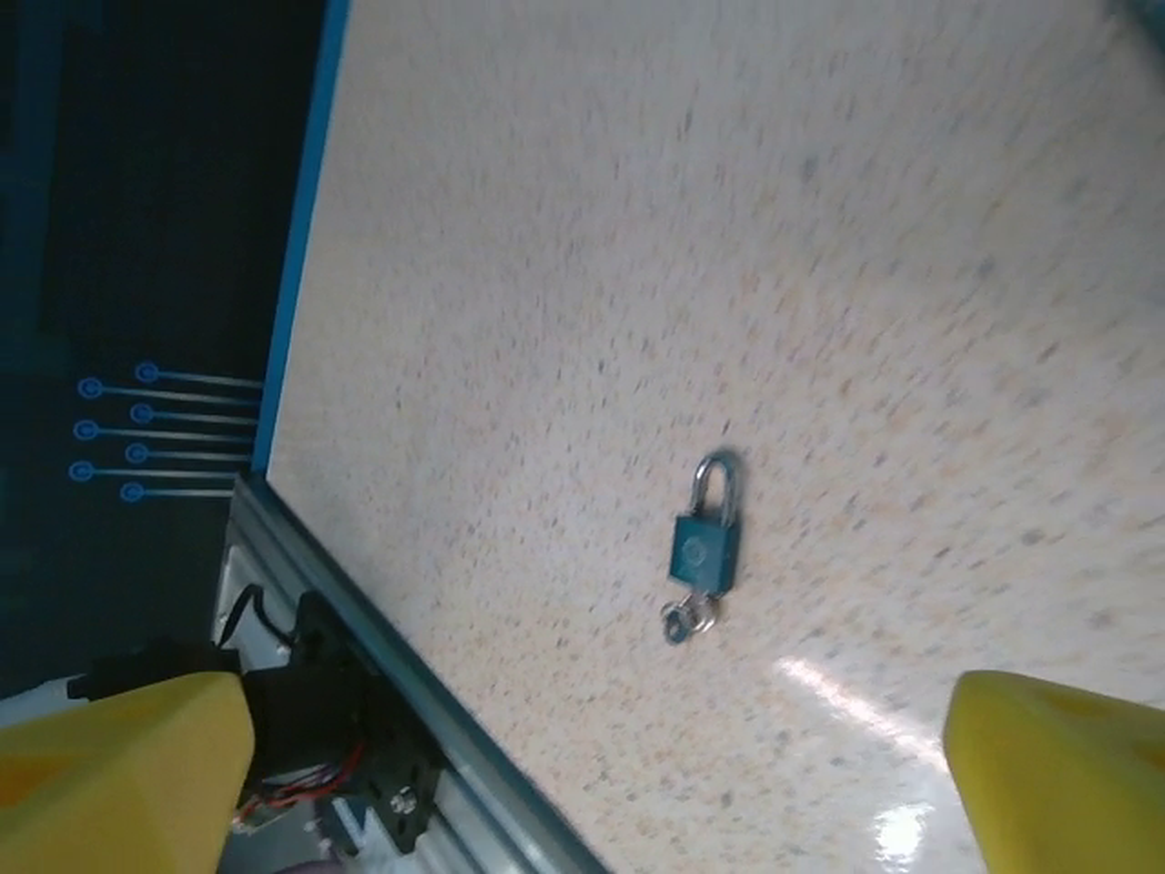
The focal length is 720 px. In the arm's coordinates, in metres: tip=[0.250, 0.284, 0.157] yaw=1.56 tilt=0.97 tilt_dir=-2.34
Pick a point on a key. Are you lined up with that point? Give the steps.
Key: at (685, 618)
Spot straight below the gripper: (990, 621)
Gap right in the picture: about -0.104 m
Gap up in the picture: about -0.004 m
Picture right, in the arm's axes = (cos(yaw), sin(yaw)) = (cos(1.56), sin(1.56)) = (0.011, 1.000)
Picture up, in the arm's axes = (-sin(yaw), cos(yaw)) = (-1.000, 0.011)
Move = gap right * picture right + gap up * picture up = -0.104 * (0.011, 1.000) + (-0.004) * (-1.000, 0.011) = (0.003, -0.104) m
New position = tip + move = (0.250, 0.284) + (0.003, -0.104) = (0.253, 0.180) m
Distance to move = sqrt(0.003^2 + (-0.104)^2) = 0.104 m
Lined up (within 0.02 m)? 0.104 >= 0.02, so no
